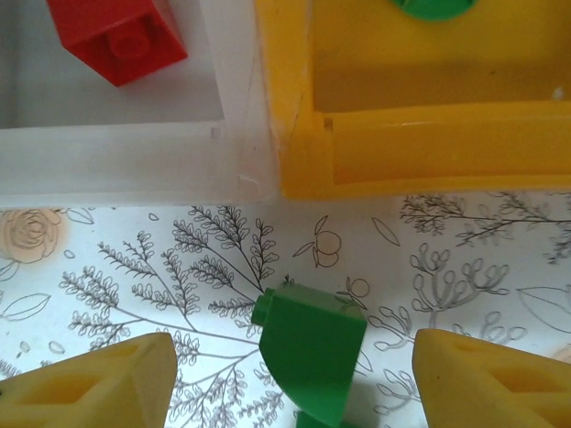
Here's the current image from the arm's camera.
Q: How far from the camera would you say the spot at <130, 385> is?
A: Roughly 70 mm from the viewpoint.
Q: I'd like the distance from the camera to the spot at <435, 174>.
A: It's roughly 99 mm from the lens.
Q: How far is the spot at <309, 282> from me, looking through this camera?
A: The spot at <309, 282> sits about 135 mm away.
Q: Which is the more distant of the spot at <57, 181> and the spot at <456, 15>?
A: The spot at <456, 15> lies farther out.
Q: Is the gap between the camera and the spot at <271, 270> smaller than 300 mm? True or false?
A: true
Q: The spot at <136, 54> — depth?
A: About 128 mm from the camera.
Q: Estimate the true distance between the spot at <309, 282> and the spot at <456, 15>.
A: Straight line: 113 mm.
